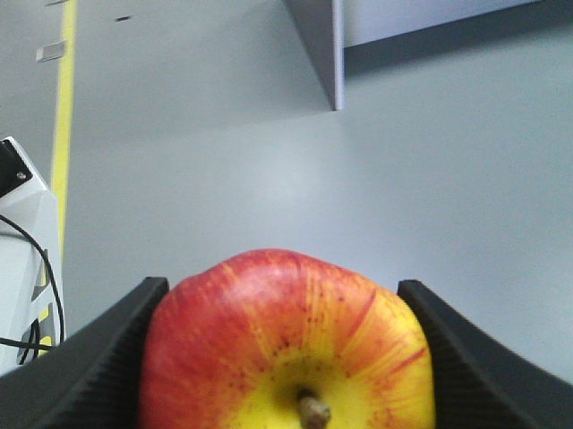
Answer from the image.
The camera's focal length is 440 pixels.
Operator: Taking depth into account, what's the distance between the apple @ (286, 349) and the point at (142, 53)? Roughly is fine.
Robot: ~2.0m
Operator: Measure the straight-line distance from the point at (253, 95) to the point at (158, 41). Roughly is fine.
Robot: ~0.6m
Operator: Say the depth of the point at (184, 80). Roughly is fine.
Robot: ~1.8m
